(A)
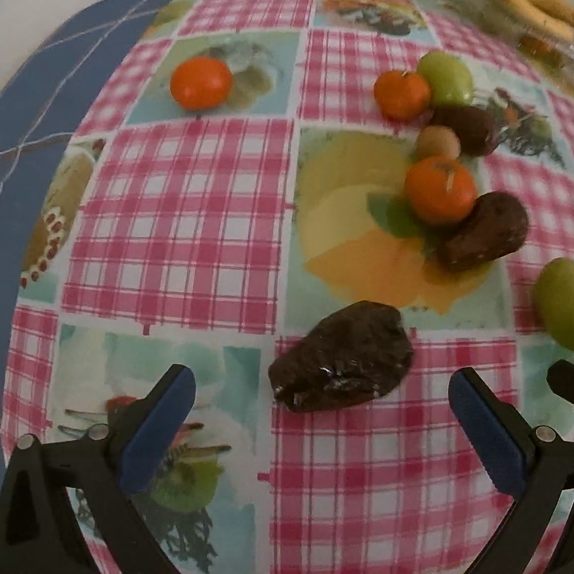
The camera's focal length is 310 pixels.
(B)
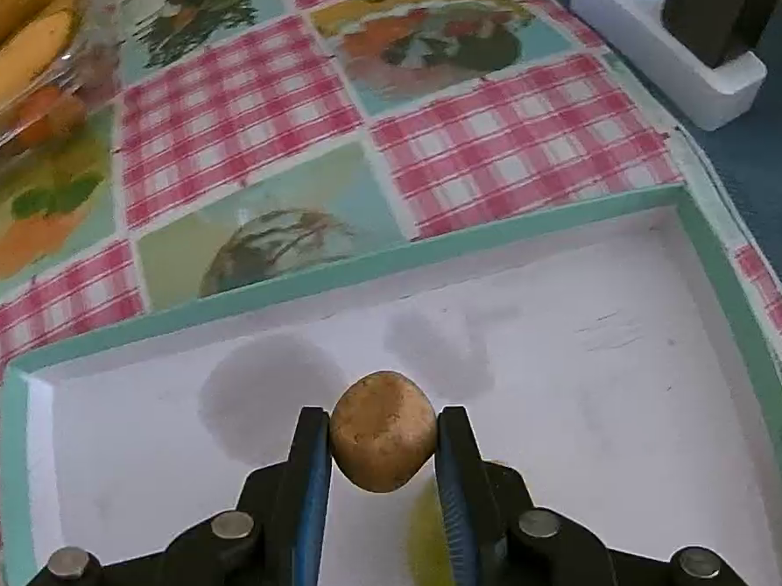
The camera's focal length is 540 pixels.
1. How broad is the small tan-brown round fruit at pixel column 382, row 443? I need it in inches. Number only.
0.9
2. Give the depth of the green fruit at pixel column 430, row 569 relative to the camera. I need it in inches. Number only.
5.8
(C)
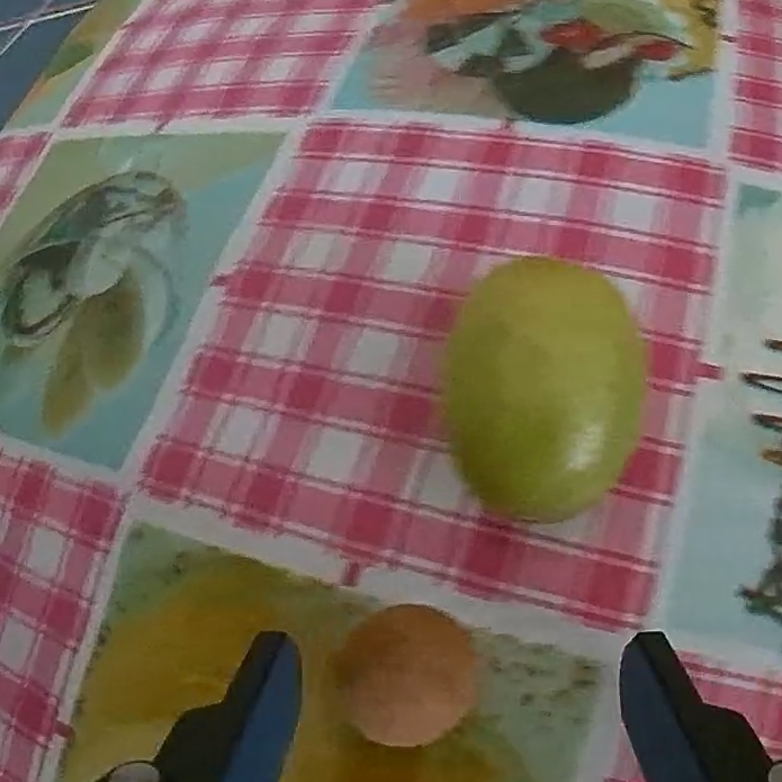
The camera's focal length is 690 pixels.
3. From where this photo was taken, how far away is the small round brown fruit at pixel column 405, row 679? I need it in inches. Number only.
4.5
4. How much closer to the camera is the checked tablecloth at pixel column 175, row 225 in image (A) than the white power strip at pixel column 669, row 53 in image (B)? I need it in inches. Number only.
3.1
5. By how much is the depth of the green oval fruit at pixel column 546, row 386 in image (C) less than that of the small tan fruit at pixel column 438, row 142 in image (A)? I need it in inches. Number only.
1.1
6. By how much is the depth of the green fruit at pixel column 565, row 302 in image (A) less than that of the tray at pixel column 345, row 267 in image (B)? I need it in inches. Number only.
3.2
